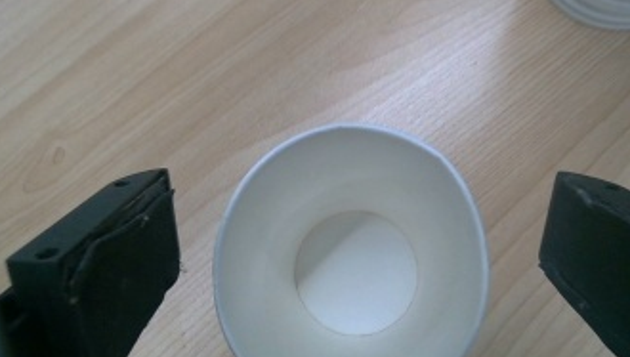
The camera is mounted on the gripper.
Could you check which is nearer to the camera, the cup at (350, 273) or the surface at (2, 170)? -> the cup at (350, 273)
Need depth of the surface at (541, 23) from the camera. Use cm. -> around 20.1 centimeters
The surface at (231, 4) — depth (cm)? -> around 22.7 centimeters
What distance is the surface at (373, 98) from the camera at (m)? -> around 0.202 meters
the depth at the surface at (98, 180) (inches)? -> around 8.3 inches
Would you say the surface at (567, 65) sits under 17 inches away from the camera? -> yes
